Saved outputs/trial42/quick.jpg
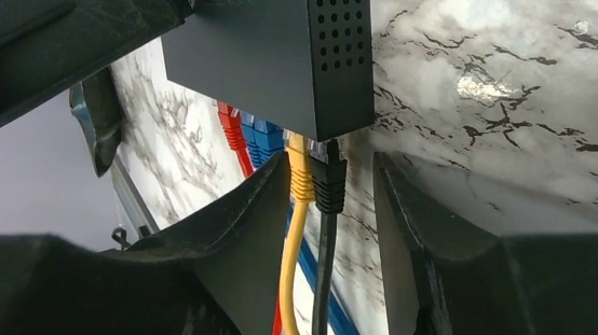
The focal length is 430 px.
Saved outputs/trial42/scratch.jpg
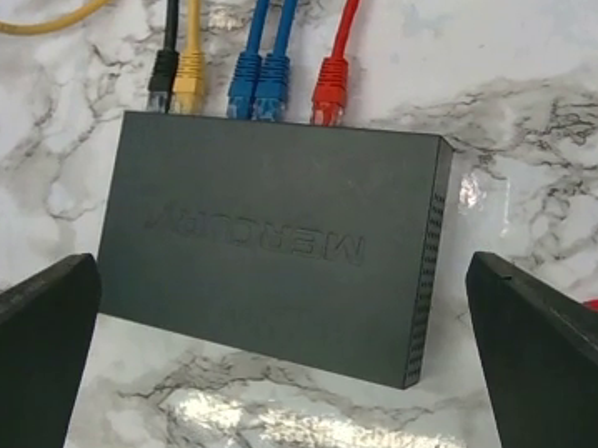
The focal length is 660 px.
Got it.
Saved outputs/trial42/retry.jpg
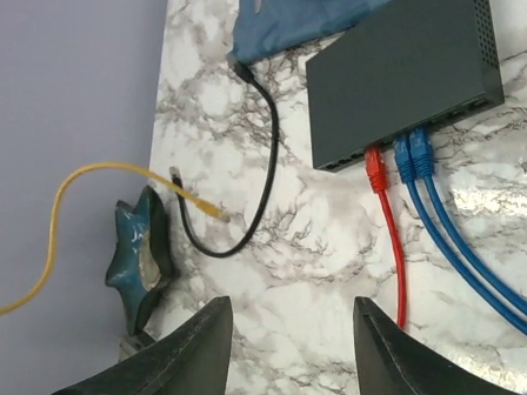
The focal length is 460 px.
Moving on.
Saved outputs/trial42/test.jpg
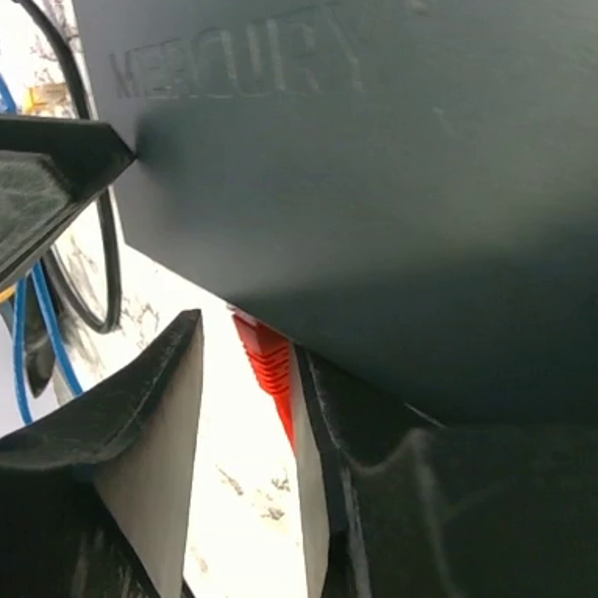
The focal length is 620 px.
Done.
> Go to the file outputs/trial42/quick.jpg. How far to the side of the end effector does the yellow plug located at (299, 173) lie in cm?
left: 1.3 cm
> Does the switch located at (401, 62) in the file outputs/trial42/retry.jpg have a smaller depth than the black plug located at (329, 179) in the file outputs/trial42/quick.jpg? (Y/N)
N
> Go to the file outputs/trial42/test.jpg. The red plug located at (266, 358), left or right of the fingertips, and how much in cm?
right: 0.5 cm
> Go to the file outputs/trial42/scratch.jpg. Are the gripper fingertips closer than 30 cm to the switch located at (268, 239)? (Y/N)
Y
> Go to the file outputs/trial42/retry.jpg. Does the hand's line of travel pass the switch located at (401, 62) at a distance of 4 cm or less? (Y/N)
N
